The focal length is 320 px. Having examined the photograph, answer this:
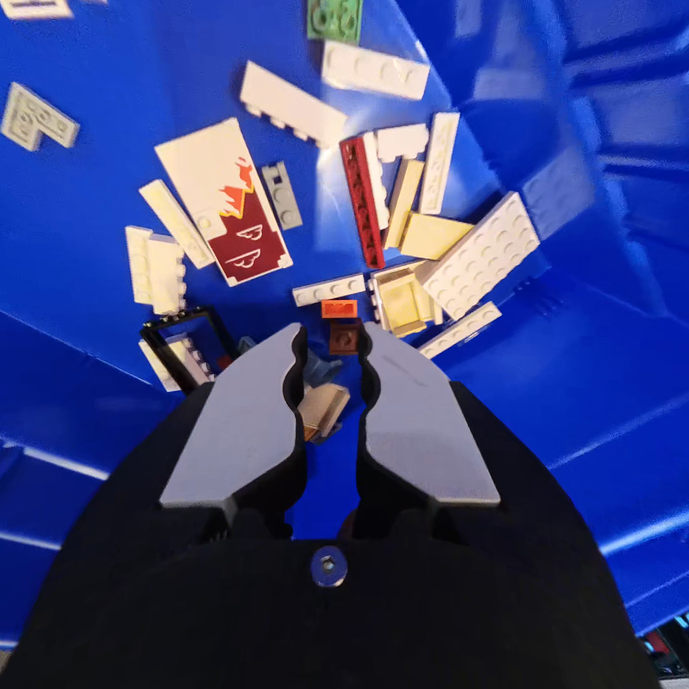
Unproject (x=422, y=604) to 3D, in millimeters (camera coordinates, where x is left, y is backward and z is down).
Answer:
(-11, -46, 37)

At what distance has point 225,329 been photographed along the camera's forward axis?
13.6 cm

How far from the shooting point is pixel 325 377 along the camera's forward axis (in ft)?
0.530

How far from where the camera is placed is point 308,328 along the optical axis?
0.155 m

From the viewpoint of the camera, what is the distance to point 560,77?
0.240 feet

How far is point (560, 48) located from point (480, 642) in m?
0.109

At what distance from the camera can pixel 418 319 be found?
6.12 inches

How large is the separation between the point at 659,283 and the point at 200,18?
159 millimetres

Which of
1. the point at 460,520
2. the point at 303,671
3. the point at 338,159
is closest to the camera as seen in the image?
the point at 303,671

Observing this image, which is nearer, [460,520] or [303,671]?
[303,671]

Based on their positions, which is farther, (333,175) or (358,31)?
(333,175)

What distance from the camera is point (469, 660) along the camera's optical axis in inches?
1.61

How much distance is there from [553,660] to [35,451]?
16.0 cm

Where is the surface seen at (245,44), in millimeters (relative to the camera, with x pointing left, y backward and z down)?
(31, -97, -92)

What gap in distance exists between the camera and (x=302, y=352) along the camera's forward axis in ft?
0.414

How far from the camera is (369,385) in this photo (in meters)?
0.102

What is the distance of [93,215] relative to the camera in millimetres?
117

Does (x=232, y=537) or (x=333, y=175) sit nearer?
(x=232, y=537)

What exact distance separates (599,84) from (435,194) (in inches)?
2.31

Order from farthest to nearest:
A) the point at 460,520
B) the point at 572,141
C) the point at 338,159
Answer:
the point at 338,159 > the point at 572,141 > the point at 460,520

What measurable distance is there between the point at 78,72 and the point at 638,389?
0.204m

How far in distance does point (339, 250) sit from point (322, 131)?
0.044 m

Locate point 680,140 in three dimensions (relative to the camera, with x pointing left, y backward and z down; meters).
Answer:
(-0.065, -0.064, -0.040)
